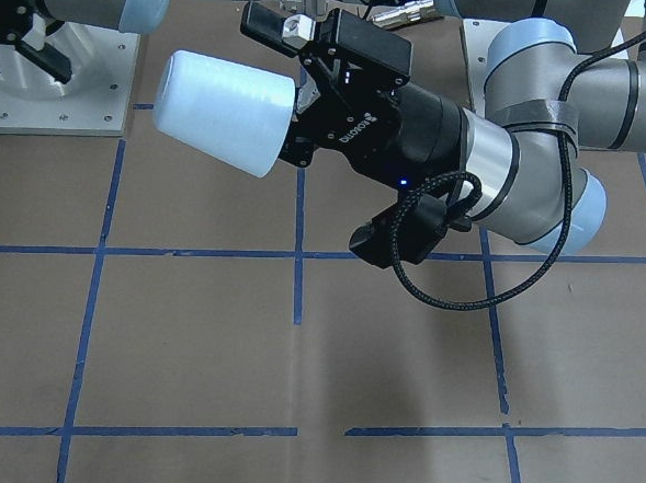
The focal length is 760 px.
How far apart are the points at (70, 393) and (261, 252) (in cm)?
28.4
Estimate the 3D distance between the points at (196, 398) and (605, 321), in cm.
50.5
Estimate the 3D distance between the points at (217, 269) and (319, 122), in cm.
44.4
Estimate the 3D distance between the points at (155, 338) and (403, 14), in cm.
64.5
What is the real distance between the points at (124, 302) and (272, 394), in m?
0.221
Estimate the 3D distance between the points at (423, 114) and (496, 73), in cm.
13.8
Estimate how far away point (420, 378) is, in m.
0.894
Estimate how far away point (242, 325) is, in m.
0.912
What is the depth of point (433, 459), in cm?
84.1
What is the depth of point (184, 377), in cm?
87.9
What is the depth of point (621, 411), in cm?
88.0
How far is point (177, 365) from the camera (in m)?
0.891
